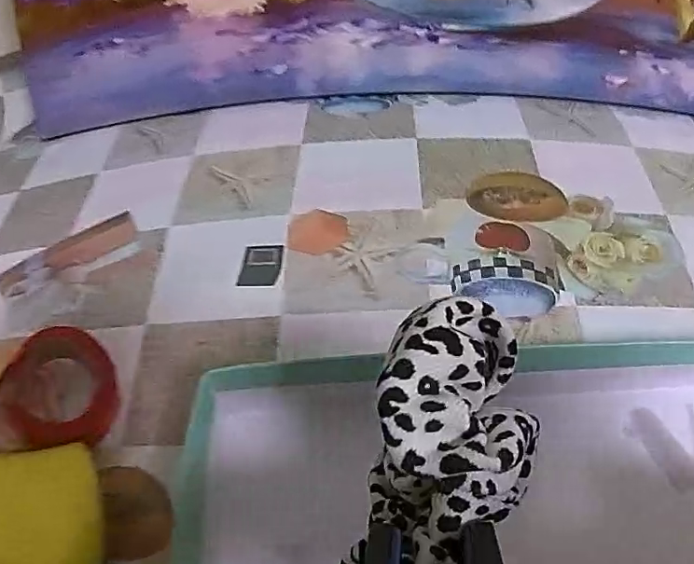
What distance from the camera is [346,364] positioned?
0.668 ft

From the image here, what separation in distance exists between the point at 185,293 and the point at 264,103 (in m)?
0.16

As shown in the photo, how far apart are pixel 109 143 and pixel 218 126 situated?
3.21 inches

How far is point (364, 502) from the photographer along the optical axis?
0.641ft

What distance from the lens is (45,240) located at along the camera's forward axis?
31.4 centimetres

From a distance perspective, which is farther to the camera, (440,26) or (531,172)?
(440,26)

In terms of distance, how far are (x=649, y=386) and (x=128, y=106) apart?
367 mm

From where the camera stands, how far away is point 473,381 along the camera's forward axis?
12.3 centimetres

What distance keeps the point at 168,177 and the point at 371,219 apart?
132mm

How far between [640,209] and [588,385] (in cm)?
12.9

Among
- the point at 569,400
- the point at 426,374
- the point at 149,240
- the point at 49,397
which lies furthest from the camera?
the point at 149,240

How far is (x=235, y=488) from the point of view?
20.4 cm

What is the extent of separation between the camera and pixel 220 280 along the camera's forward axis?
0.28 meters

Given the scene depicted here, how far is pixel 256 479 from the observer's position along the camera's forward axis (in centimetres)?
20.6

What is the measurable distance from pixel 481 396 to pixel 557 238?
17.6cm

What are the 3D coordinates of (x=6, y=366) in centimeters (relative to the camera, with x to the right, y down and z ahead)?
(-14.7, 2.9, 21.3)

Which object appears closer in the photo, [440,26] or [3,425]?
[3,425]

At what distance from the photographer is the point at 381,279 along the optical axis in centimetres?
26.6

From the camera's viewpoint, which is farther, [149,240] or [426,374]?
[149,240]

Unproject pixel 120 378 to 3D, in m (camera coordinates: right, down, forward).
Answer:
(-0.105, 0.040, 0.246)

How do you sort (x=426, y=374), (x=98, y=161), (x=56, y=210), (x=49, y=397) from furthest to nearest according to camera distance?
1. (x=98, y=161)
2. (x=56, y=210)
3. (x=49, y=397)
4. (x=426, y=374)

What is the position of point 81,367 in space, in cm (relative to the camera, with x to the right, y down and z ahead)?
(-12.7, 3.5, 25.0)

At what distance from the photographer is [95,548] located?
165 millimetres
